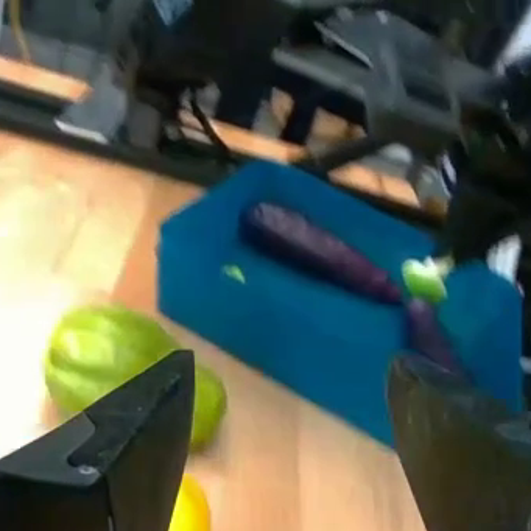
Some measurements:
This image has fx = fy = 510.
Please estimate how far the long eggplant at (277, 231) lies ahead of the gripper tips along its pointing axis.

Roughly 34.5 centimeters.

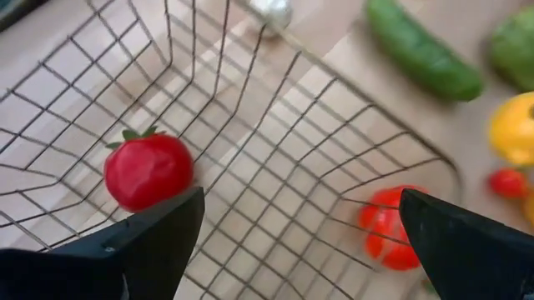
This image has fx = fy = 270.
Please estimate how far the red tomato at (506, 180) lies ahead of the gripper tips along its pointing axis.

Roughly 17.2 centimeters.

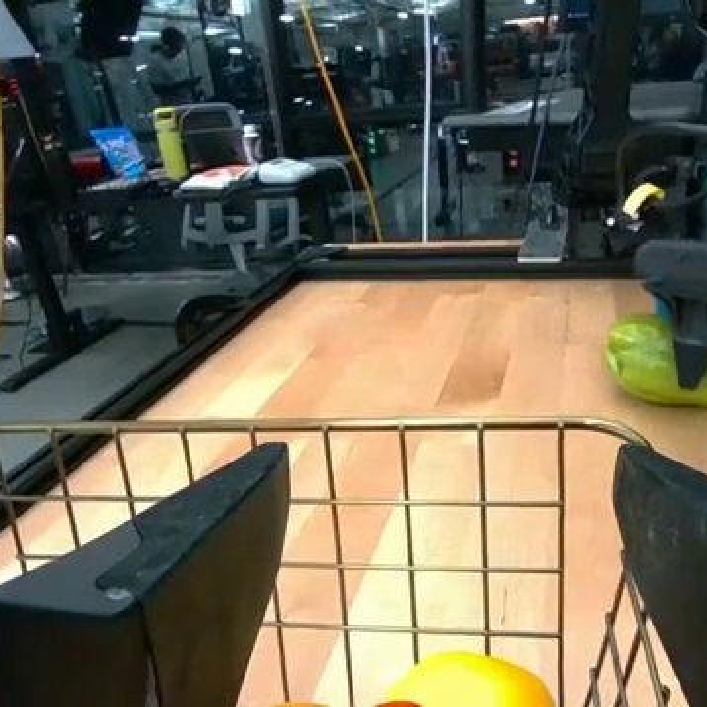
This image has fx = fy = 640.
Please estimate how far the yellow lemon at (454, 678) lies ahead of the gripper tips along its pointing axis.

Roughly 7.1 centimeters.

